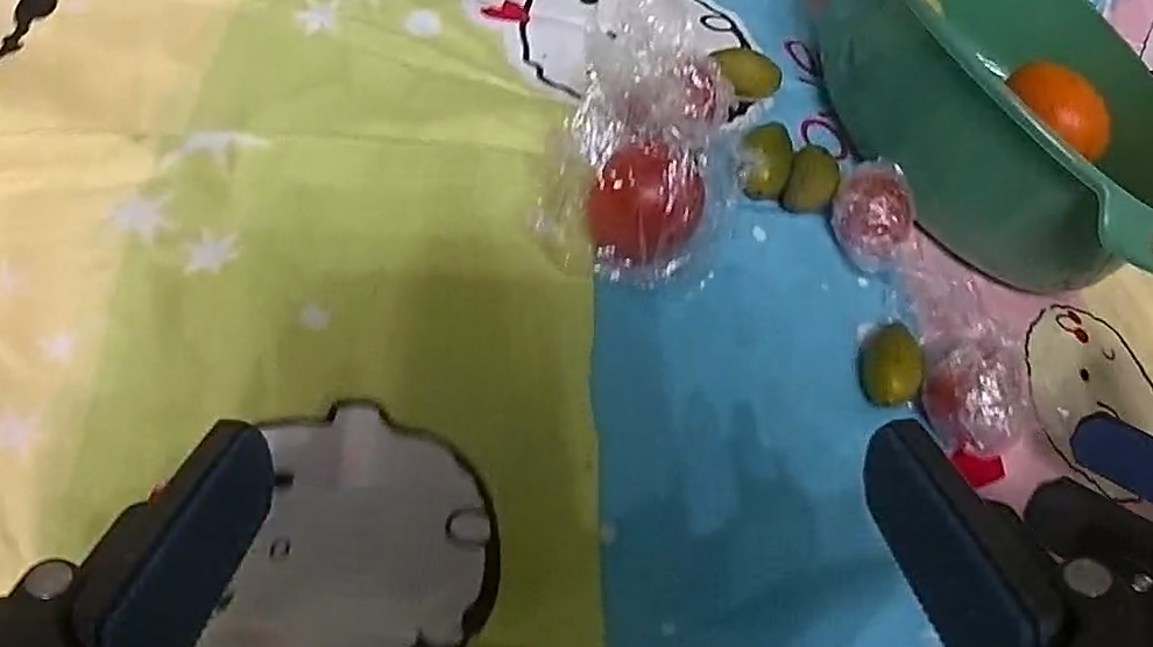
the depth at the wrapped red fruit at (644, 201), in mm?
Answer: That's 190 millimeters.
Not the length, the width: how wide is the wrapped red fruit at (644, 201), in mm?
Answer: I'd say 32 millimeters.
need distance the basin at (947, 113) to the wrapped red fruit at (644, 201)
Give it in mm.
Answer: Around 115 millimeters.
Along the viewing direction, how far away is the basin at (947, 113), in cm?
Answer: Depth: 21.7 centimeters.
